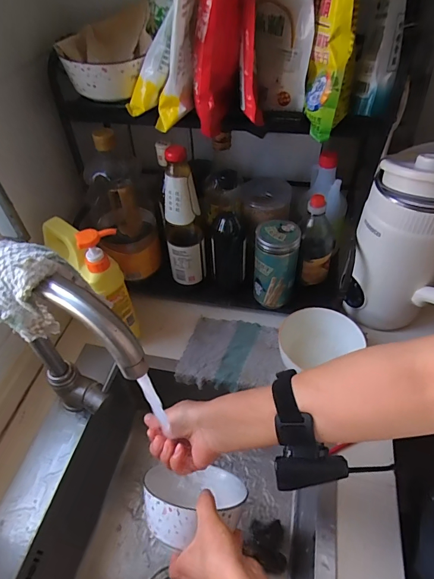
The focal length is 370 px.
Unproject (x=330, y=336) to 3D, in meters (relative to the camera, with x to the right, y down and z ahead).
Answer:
(0.197, 0.081, 0.641)

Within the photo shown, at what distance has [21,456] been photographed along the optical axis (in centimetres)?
58.6

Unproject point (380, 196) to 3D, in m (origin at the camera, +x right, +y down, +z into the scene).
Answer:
(0.233, -0.133, 0.528)

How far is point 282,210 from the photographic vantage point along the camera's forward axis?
2.055 feet

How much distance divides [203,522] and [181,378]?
0.266 metres

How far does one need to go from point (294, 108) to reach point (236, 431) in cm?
43.9

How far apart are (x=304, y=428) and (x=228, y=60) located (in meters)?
0.440

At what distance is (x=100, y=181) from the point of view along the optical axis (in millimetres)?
581

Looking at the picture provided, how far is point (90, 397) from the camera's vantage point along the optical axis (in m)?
0.549

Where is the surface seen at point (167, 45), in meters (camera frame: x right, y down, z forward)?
(-0.065, -0.322, 0.486)

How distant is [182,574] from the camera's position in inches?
15.41

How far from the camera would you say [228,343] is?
67.8 cm

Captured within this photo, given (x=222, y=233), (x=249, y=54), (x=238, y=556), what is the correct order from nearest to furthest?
(x=238, y=556) → (x=249, y=54) → (x=222, y=233)

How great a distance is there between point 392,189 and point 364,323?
261 mm

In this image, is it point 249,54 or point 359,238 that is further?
point 359,238

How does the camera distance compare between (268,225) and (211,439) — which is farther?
(268,225)

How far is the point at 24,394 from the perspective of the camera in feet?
2.009

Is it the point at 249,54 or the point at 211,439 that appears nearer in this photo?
the point at 211,439

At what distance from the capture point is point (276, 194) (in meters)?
0.642

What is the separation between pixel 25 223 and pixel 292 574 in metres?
0.698

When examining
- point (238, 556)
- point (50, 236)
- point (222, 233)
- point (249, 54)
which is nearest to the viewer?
point (238, 556)

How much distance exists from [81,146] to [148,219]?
181 millimetres

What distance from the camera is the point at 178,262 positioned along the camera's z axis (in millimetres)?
672
